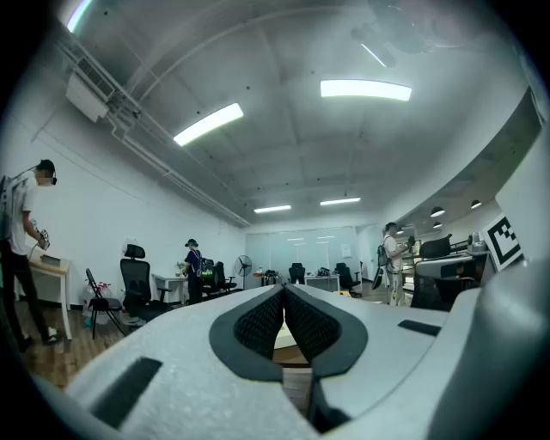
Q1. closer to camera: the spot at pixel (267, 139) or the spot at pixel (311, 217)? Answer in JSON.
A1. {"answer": "spot at pixel (267, 139)"}

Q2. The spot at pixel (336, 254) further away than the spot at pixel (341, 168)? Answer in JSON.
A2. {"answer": true}

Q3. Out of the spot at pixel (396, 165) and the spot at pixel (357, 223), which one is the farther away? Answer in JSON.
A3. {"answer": "spot at pixel (357, 223)"}

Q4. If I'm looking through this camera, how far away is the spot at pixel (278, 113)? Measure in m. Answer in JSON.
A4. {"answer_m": 2.12}

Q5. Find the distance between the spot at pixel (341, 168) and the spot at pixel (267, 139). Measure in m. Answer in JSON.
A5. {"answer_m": 2.34}

